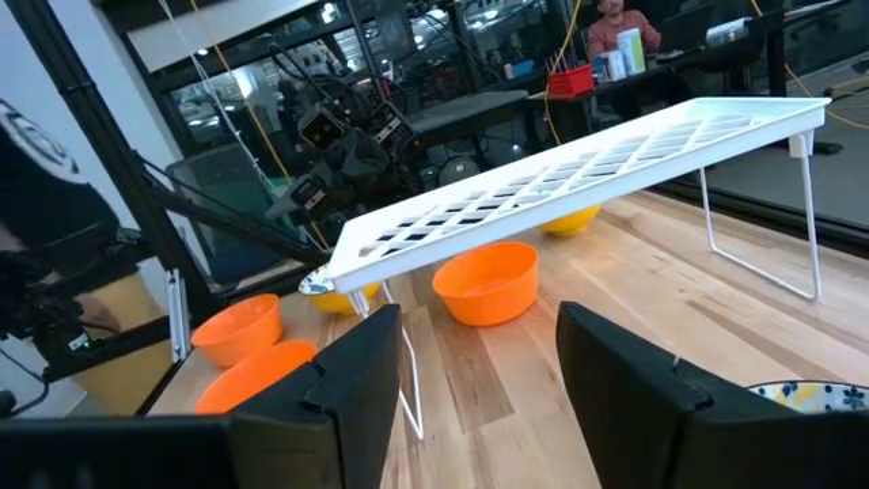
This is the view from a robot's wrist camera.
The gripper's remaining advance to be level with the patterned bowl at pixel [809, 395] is 7.9 centimetres.
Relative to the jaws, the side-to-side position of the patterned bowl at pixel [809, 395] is 16.9 centimetres to the right.
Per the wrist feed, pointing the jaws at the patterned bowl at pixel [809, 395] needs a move down.
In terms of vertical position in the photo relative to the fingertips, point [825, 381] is further down.
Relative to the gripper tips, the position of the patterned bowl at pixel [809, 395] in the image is lower.
